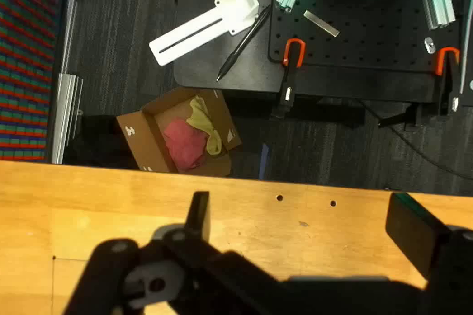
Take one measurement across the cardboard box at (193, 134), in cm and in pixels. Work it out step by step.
True size ≈ 39.1 cm
Opposite edges: (135, 159), (231, 119)
Size in pixels = sqrt((231 - 135)^2 + (159 - 119)^2) = 104 px
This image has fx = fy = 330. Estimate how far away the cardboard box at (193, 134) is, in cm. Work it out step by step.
Distance from the camera = focal length * true size / size in pixels = 330 * 39.1 / 104 = 124.1 cm
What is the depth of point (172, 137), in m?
1.403
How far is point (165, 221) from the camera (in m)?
0.513
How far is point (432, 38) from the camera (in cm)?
49.7
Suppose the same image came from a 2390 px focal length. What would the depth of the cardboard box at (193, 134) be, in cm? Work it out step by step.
Distance from the camera = focal length * true size / size in pixels = 2390 * 39.1 / 104 = 898.5 cm
